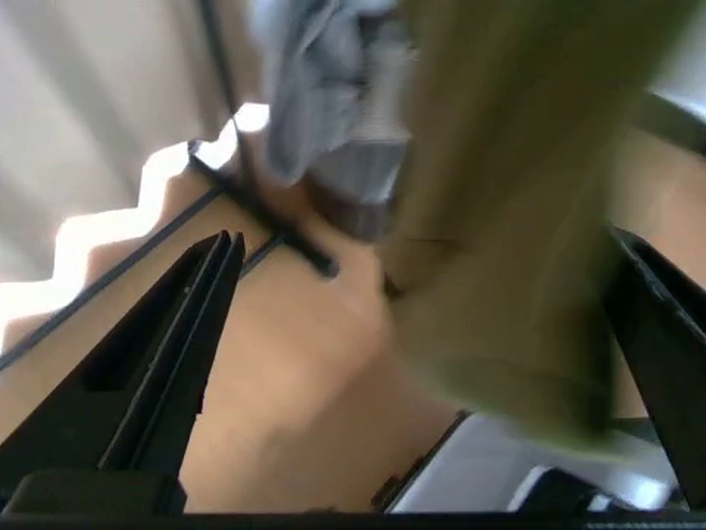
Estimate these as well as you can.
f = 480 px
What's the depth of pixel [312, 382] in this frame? Roughly 80 centimetres.
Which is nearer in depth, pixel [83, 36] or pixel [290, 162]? Pixel [290, 162] is closer.
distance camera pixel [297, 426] The camera is 76 centimetres from pixel [297, 426].
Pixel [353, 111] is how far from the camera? 54 centimetres from the camera.
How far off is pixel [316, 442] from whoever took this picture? Depth: 76 centimetres.
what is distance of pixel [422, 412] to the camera Approximately 78 centimetres.
